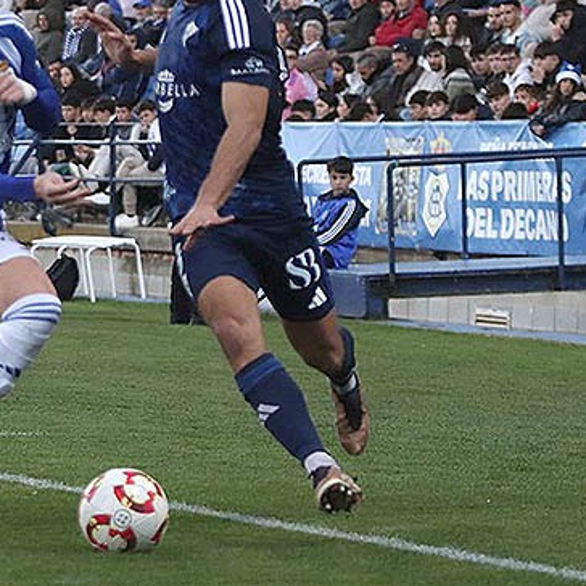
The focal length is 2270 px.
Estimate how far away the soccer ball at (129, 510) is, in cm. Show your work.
Opposite edges: (77, 510), (170, 510)
Real span ≈ 28.4 cm
Span in pixels = 170 - 77 = 93 px
Distance from the camera = focal length · real span / span in pixels = 2270 · 28.4 / 93 = 693.2 cm
